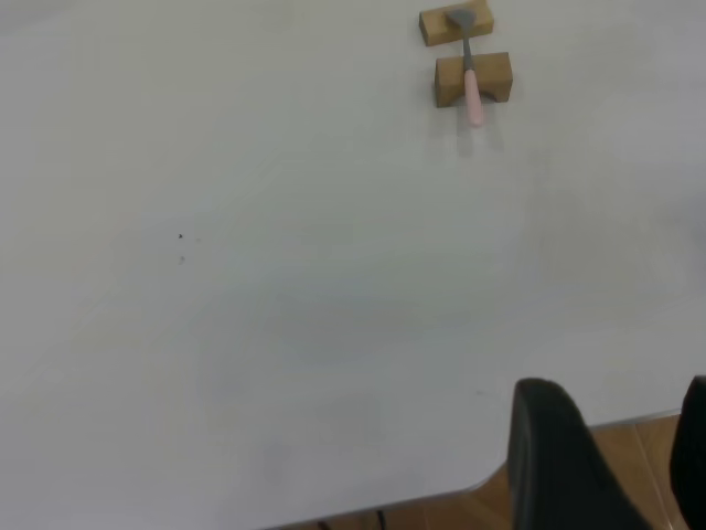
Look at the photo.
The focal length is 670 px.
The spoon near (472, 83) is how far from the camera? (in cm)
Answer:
I'd say 55.1 cm.
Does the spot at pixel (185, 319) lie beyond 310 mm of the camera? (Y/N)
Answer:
Y
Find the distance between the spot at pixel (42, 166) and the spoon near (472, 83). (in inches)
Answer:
approx 14.6 in
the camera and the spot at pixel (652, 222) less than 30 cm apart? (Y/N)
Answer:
N
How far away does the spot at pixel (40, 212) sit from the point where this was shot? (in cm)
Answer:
The spot at pixel (40, 212) sits about 56.5 cm away.
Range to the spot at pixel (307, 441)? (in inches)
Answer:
It's about 18.3 in away.
